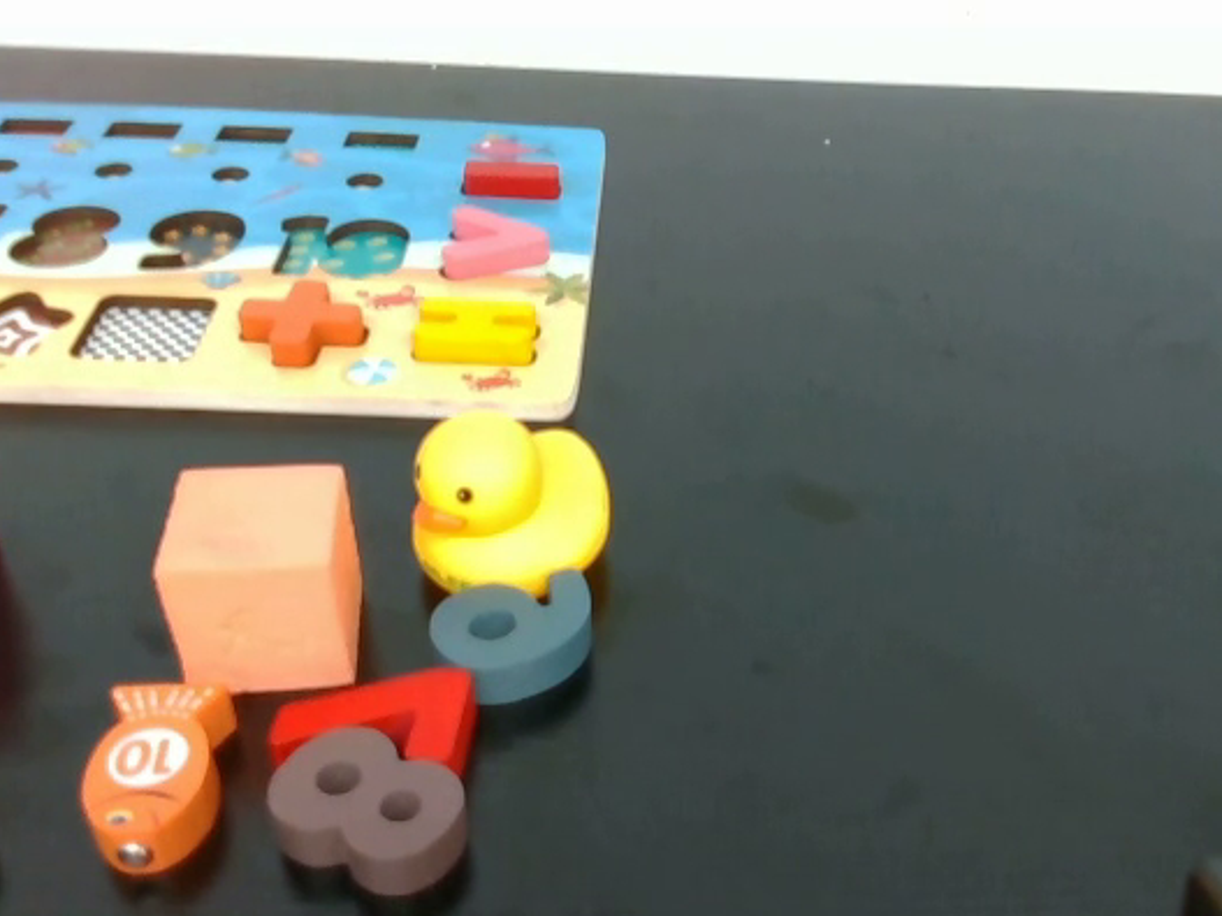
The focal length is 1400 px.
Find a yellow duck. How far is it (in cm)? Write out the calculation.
Pixel: (511, 499)
Opposite edges: (419, 497), (608, 511)
Size in pixels = sqrt((608 - 419)^2 + (511 - 497)^2) = 190 px
Real size ≈ 4.3 cm
Depth = focal length * real size / size in pixels = 1400 * 4.3 / 190 = 31.7 cm
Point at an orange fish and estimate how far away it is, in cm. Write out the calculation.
Pixel: (151, 782)
Opposite edges: (135, 872), (172, 686)
Size in pixels = sqrt((172 - 135)^2 + (872 - 686)^2) = 190 px
Real size ≈ 3.8 cm
Depth = focal length * real size / size in pixels = 1400 * 3.8 / 190 = 28.0 cm
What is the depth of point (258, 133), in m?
0.454
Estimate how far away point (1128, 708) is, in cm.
30.0
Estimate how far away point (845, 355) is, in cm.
39.0
